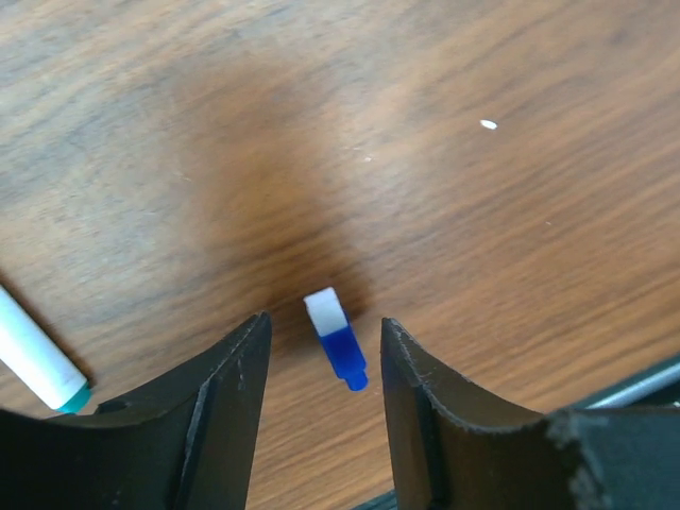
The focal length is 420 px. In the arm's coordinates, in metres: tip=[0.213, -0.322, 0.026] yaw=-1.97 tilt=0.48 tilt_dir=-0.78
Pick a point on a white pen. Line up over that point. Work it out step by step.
White pen: pixel (29, 353)
Where the gripper would land: (322, 321)
Offset right in the picture ≈ -0.097 m
Offset up in the picture ≈ -0.003 m
Picture right, in the arm's axes = (cos(yaw), sin(yaw)) = (cos(-1.97), sin(-1.97)) = (-0.389, -0.921)
Picture up, in the arm's axes = (-sin(yaw), cos(yaw)) = (0.921, -0.389)
Move = offset right × picture right + offset up × picture up = -0.097 × (-0.389, -0.921) + (-0.003) × (0.921, -0.389) = (0.035, 0.091) m
Target = tip + move = (0.213, -0.322) + (0.035, 0.091) = (0.248, -0.231) m
Length of the move = √(0.035² + 0.091²) = 0.097 m
Lined up to begin with (within 0.02 m)? 0.097 ≥ 0.02, so no
